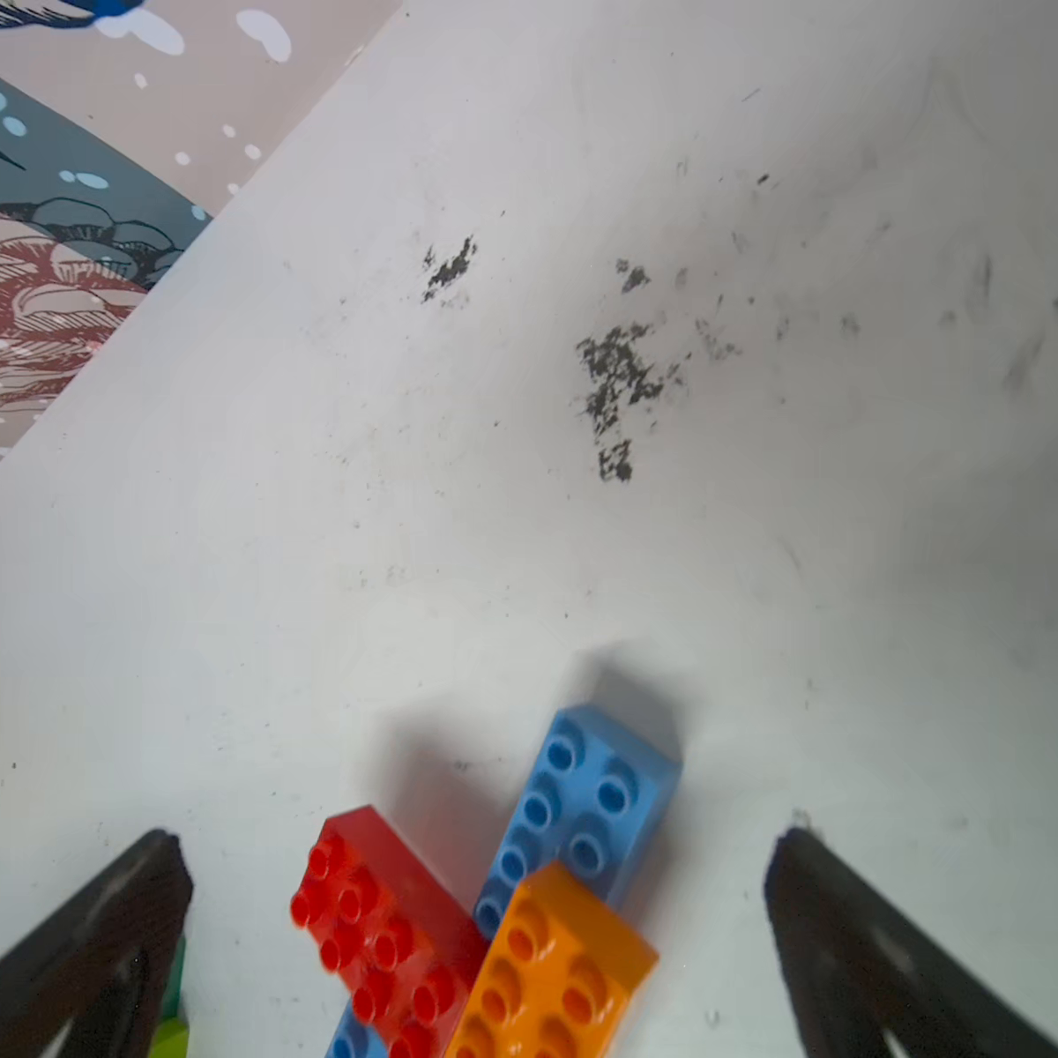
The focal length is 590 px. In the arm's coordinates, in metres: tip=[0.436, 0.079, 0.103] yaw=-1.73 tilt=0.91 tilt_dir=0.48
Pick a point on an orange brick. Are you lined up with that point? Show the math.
Orange brick: pixel (565, 972)
Where the gripper would land if lowered straight down: (644, 795)
Offset right in the picture ~ -0.013 m
Offset up in the picture ~ -0.032 m
Picture right, in the arm's axes = (cos(yaw), sin(yaw)) = (cos(-1.73), sin(-1.73)) = (-0.159, -0.987)
Picture up, in the arm's axes = (-sin(yaw), cos(yaw)) = (0.987, -0.159)
Move = offset right * picture right + offset up * picture up = -0.013 * (-0.159, -0.987) + (-0.032) * (0.987, -0.159) = (-0.030, 0.018) m
New position = tip + move = (0.436, 0.079) + (-0.030, 0.018) = (0.406, 0.097) m
Length of the move = sqrt((-0.030)**2 + 0.018**2) = 0.035 m
Lined up (within 0.02 m)? 0.035 >= 0.02, so no
